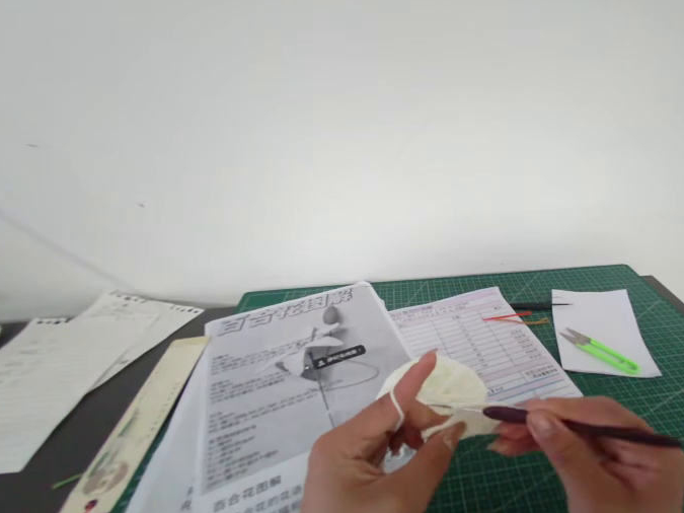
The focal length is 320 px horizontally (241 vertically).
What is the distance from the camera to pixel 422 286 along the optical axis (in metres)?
0.473

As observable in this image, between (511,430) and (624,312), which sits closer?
(511,430)

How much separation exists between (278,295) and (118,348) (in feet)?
0.585

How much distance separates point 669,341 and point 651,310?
62 millimetres

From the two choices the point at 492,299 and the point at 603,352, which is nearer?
the point at 603,352

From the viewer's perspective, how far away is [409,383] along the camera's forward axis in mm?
184

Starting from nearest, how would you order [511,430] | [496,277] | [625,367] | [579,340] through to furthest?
[511,430] → [625,367] → [579,340] → [496,277]

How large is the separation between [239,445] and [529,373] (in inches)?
11.25

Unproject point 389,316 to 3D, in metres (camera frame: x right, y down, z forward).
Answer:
(0.061, 0.105, 0.428)

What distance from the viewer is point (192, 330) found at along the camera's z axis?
0.483 metres

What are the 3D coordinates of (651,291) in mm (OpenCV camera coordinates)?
(435, 70, 349)

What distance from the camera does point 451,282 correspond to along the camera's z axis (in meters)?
0.466

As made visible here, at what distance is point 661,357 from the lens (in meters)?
0.269

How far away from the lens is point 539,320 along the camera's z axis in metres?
0.360

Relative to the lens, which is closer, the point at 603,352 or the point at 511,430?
the point at 511,430

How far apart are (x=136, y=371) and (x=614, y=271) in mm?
646

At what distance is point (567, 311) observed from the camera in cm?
35.1

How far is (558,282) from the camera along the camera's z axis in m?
0.415

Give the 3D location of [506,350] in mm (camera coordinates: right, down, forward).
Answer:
(185, 148, 336)

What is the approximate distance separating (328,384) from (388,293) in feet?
0.557

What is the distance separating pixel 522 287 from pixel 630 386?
0.680 ft

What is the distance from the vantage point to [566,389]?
276 millimetres

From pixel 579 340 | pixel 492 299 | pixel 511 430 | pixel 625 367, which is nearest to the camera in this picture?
pixel 511 430
